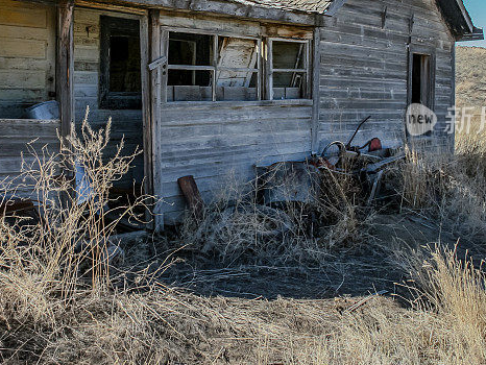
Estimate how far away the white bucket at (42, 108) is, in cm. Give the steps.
Opposite edges: (26, 111), (59, 109)
Physical span ≈ 37.4 cm
Apparent span = sqrt((59 - 26)^2 + (111 - 109)^2) = 33 px
Focal length ≈ 620 px
Depth = focal length * physical span / apparent span = 620 * 37.4 / 33 = 702.7 cm
